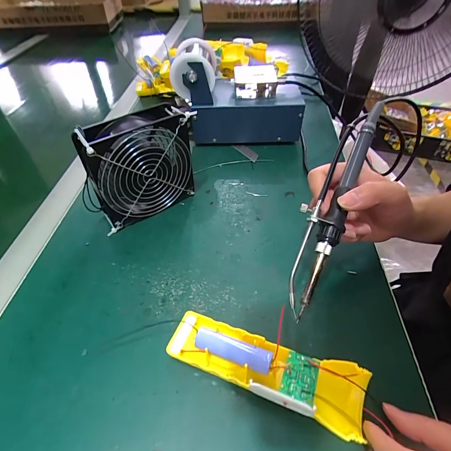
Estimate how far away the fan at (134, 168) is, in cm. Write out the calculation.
Opposite edges: (74, 146), (196, 111)
Actual size across the view: about 15.7 cm
Apparent size = sqrt((196 - 74)^2 + (146 - 111)^2) = 127 px
Focal length: about 290 px
Distance from the camera = focal length * actual size / apparent size = 290 * 15.7 / 127 = 35.9 cm
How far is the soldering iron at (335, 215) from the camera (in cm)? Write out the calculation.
Opposite edges: (366, 117), (297, 322)
Actual size across the view: about 18.8 cm
Apparent size = sqrt((366 - 297)^2 + (322 - 117)^2) = 216 px
Distance from the camera = focal length * actual size / apparent size = 290 * 18.8 / 216 = 25.2 cm
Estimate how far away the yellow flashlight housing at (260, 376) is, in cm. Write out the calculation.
Opposite edges: (179, 323), (363, 412)
Actual size across the view: about 17.1 cm
Apparent size = sqrt((363 - 179)^2 + (412 - 323)^2) = 204 px
Distance from the camera = focal length * actual size / apparent size = 290 * 17.1 / 204 = 24.3 cm
